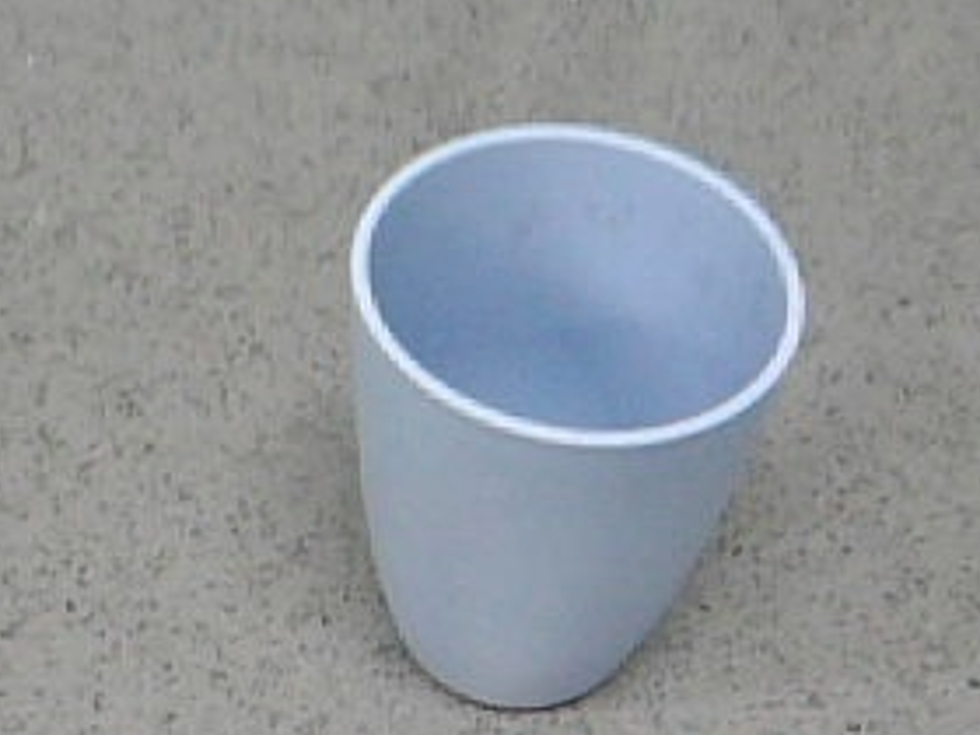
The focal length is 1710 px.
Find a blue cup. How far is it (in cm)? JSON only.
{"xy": [582, 306], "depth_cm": 34.6}
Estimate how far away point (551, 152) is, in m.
0.319
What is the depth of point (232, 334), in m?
0.421
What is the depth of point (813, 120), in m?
0.495
